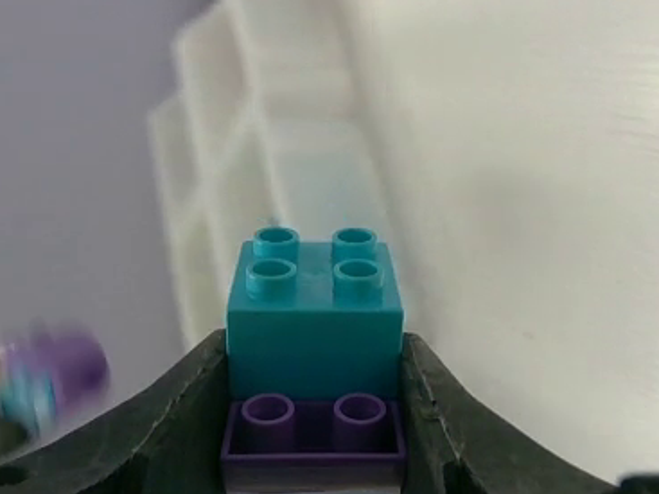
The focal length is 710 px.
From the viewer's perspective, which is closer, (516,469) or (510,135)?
(516,469)

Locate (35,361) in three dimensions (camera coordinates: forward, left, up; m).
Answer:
(0.299, 0.125, -0.049)

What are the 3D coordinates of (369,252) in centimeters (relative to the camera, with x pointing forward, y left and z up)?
(14.3, -0.8, -0.1)

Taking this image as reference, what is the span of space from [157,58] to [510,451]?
754 millimetres

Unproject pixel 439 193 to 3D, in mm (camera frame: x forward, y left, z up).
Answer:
(412, -64, 31)

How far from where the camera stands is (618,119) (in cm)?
29.7

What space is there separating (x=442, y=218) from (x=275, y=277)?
0.29m

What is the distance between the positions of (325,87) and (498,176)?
6.63 inches

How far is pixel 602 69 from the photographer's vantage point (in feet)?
0.99

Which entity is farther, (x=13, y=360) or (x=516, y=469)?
(x=13, y=360)

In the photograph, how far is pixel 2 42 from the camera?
2.294 feet

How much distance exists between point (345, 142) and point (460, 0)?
12.3 cm

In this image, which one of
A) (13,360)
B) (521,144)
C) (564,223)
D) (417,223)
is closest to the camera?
(13,360)

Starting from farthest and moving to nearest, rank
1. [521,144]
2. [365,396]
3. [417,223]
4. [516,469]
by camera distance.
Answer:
[417,223] > [521,144] > [365,396] > [516,469]

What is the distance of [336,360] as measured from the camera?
0.13 metres

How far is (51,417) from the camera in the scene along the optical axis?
0.30m

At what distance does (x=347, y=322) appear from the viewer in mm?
123

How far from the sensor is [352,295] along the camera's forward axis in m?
0.13

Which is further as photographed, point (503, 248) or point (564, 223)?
point (503, 248)

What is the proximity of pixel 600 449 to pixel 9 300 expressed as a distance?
63.8 cm

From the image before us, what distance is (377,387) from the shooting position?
12.8 centimetres

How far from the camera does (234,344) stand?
0.410 feet

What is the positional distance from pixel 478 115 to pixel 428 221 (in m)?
0.07
